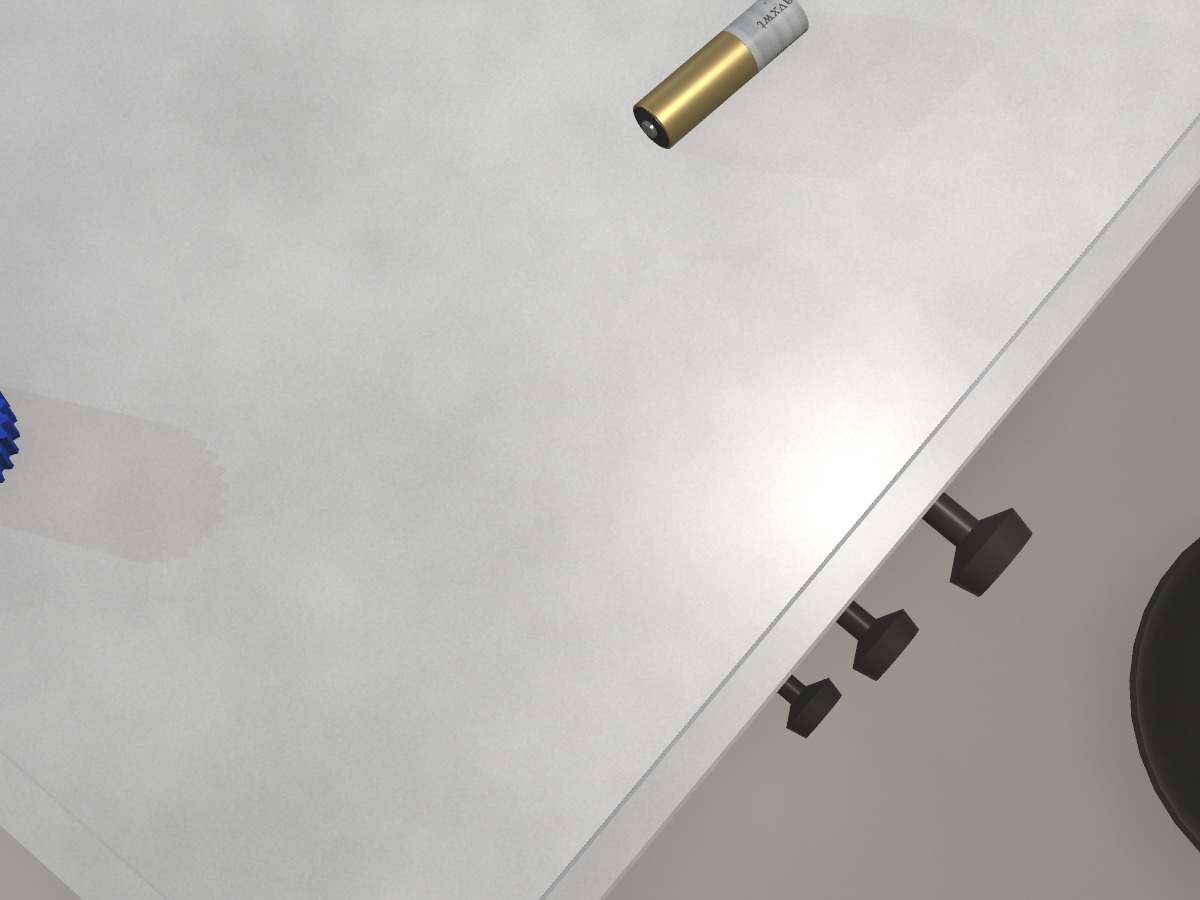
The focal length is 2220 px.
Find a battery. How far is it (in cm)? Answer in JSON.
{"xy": [719, 69], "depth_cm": 56.3}
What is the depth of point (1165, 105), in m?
0.58
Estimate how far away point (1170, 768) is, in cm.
100.2
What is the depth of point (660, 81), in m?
0.58
